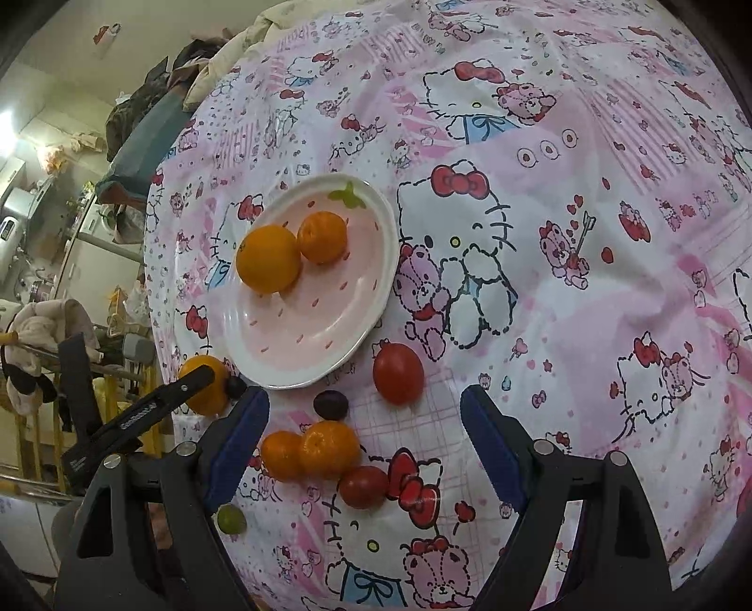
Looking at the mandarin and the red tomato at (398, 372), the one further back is the mandarin.
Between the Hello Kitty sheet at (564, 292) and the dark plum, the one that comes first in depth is the Hello Kitty sheet.
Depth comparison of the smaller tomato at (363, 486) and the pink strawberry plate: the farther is the pink strawberry plate.
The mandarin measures 0.043 m across.
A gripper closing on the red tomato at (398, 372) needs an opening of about 0.032 m.
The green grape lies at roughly 0.199 m from the camera.
